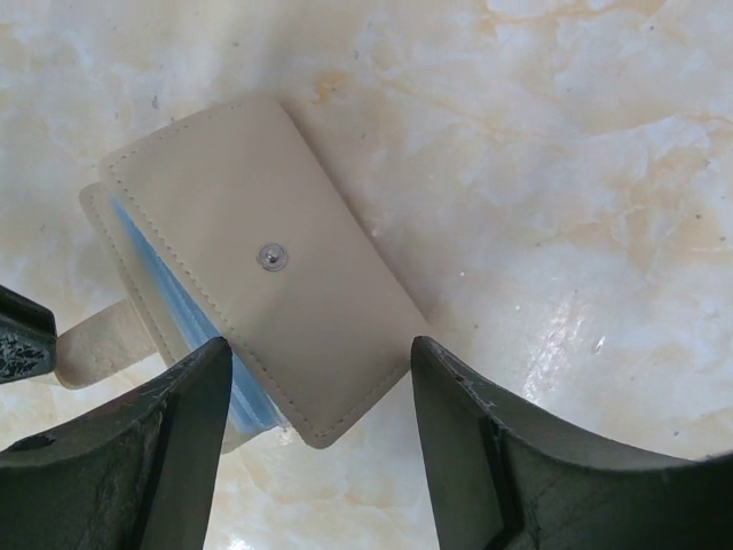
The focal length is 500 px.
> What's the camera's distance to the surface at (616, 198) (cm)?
Estimated at 17.6 cm.
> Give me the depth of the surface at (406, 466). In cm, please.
Roughly 19.0 cm.
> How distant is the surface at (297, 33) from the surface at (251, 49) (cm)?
It's about 1.9 cm.
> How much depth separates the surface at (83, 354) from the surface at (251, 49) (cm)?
Around 3.7 cm deeper.
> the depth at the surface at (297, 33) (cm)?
18.8 cm, roughly.
